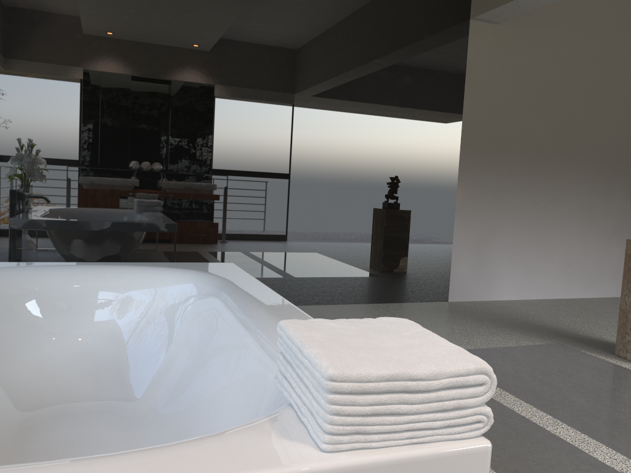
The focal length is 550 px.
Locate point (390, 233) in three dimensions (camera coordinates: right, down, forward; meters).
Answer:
(0.59, 0.02, 4.33)

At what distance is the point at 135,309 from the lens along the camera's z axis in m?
2.33

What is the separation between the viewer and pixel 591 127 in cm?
496

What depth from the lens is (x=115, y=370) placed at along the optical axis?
2214mm

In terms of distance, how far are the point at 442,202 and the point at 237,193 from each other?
1.71 m

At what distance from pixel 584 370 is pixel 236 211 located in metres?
2.38

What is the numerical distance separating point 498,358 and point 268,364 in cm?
204

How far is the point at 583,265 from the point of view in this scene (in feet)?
16.7

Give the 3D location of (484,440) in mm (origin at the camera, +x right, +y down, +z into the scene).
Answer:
(277, 342, 894)

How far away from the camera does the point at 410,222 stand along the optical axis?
4387 mm

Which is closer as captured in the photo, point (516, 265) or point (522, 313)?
point (522, 313)

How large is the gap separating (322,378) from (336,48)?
3563 millimetres

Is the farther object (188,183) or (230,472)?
(188,183)

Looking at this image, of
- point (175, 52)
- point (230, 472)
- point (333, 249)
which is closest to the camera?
point (230, 472)

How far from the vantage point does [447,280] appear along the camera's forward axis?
457 centimetres

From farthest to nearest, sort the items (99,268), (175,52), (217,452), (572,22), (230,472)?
(572,22) > (175,52) > (99,268) > (217,452) > (230,472)

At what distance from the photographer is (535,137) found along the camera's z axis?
4.75 meters

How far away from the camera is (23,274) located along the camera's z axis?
7.26ft

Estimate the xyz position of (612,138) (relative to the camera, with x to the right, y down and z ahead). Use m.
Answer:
(2.76, -0.86, 5.07)

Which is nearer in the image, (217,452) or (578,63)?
(217,452)

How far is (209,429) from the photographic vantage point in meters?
1.57

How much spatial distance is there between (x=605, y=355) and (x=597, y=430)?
4.03 feet

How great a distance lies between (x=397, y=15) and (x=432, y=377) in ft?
12.6
